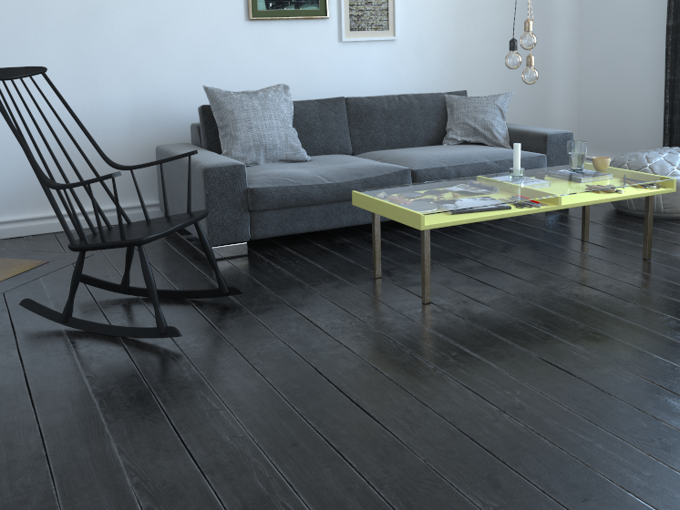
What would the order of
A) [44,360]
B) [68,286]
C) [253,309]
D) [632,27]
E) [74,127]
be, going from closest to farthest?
[44,360] < [253,309] < [68,286] < [74,127] < [632,27]

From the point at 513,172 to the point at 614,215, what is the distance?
4.19ft

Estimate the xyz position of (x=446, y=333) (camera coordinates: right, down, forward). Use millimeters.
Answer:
(393, 290, 2989)

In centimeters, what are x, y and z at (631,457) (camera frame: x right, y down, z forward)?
(75, 52, 210)

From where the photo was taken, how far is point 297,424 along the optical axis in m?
2.34

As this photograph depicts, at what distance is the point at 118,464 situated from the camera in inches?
85.2

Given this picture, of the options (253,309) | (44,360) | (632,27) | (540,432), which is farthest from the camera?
(632,27)

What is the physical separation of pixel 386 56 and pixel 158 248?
220 cm

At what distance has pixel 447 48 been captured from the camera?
5.71m

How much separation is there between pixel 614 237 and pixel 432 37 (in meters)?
2.15

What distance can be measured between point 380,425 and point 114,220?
3.09 m

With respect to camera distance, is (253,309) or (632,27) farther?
(632,27)

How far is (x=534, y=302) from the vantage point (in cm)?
330

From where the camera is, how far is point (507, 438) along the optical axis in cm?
222

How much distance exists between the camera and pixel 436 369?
8.79 ft

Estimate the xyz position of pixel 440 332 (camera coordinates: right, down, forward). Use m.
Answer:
(0.37, 0.29, 3.00)

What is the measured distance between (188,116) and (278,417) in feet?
9.97

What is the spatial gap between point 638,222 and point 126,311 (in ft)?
9.52

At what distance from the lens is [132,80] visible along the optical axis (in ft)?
15.8

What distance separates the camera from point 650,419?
7.53 feet

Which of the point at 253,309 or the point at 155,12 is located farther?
the point at 155,12

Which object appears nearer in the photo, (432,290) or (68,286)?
(432,290)

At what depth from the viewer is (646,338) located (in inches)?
114
